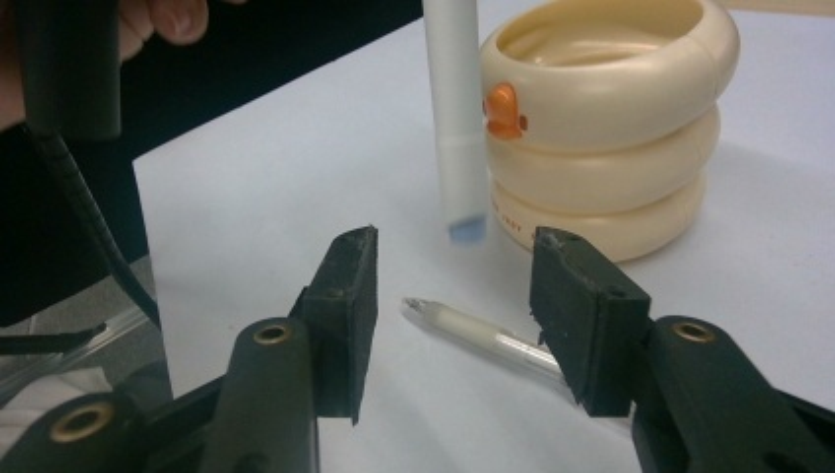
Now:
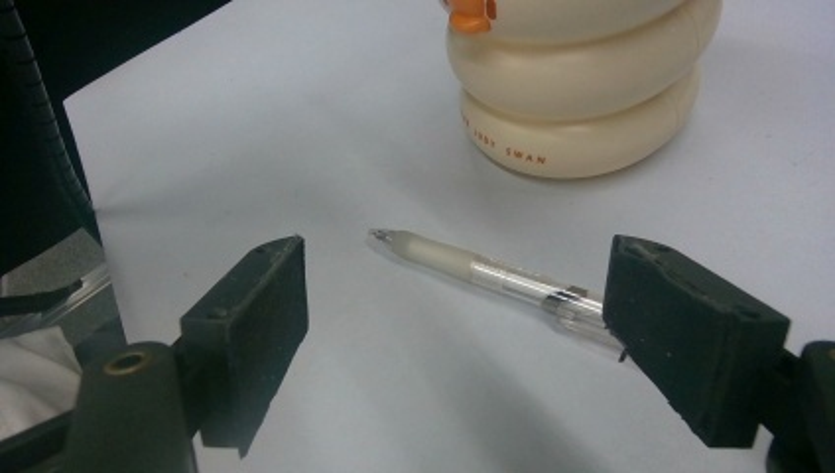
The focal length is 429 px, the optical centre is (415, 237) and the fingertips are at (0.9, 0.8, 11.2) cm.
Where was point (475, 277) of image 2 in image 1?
[499, 349]
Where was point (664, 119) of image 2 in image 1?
[673, 215]
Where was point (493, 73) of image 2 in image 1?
[523, 172]
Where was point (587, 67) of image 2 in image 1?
[606, 171]
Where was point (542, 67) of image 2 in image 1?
[566, 170]
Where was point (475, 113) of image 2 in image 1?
[505, 202]
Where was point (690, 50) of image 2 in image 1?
[693, 161]
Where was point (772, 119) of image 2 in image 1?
[775, 221]
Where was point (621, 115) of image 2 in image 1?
[635, 211]
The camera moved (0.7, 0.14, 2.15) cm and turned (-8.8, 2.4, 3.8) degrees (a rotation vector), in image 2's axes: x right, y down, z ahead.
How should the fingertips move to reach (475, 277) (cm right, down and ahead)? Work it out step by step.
Same point in image 1: (499, 349)
Lens distortion: small
With the camera's turn undone = (499, 349) rotated by (8.8, -2.4, -3.8) degrees = (483, 275)
Shift in x = 483 − 475 = 8 px, too small to triangulate
Depth by eye ≈ 16.9 cm
Right of the camera = (x − centre x) × depth ÷ focal length = (475 − 415) × 16.9 ÷ 429 = 2.4 cm
Down from the camera = (y − centre y) × depth ÷ focal length = (277 − 237) × 16.9 ÷ 429 = 1.6 cm
Offset = (right, down, depth) − fingertips = (2.4, 1.6, 16.9) − (0.9, 0.8, 11.2) = (1.5, 0.8, 5.7) cm
Between the fingers? no
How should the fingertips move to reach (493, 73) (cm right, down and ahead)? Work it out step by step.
Same point in image 1: (523, 172)
Lens distortion: small
With the camera's turn undone = (523, 172) rotated by (8.8, -2.4, -3.8) degrees = (501, 97)
Shift in y = 97 − 73 = 24 px
Pixels from centre = 97 − 237 = -140 px
Depth = (focal length × move down − pixels from centre × move ahead) ÷ shift = (429 × 0.14 − (-140) × 2.15) ÷ 24 = (60.06 − (-301)) ÷ 24 = 361.06 ÷ 24 = 15.0 cm
Right of the camera = (x − centre x) × depth ÷ focal length = (493 − 415) × 15.0 ÷ 429 = 2.7 cm
Down from the camera = (y − centre y) × depth ÷ focal length = (73 − 237) × 15.0 ÷ 429 = -5.7 cm
Offset = (right, down, depth) − fingertips = (2.7, -5.7, 15.0) − (0.9, 0.8, 11.2) = (1.8, -6.5, 3.8) cm
Between the fingers? no
